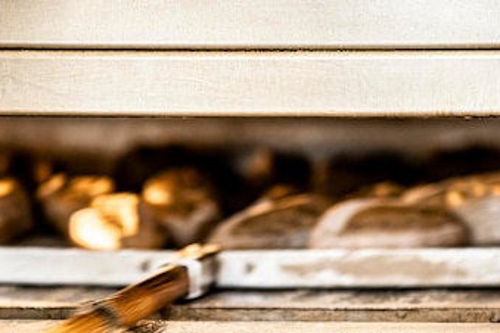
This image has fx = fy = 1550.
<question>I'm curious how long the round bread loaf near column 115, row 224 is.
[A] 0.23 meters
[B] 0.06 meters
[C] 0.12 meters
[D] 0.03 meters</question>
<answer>C</answer>
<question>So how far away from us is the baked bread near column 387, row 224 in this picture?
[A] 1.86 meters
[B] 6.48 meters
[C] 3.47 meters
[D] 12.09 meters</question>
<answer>A</answer>
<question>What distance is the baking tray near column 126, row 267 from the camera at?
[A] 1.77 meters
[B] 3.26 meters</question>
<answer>A</answer>
